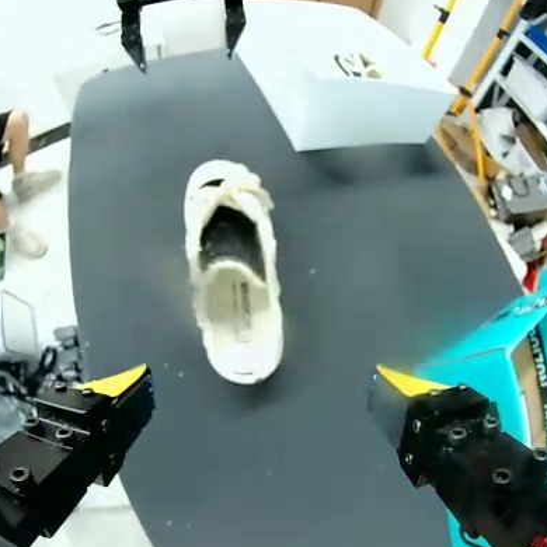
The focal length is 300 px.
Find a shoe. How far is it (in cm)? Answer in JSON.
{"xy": [232, 281], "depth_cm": 30.7}
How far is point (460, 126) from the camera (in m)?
1.724
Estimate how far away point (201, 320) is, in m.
0.267
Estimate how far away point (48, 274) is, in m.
1.048
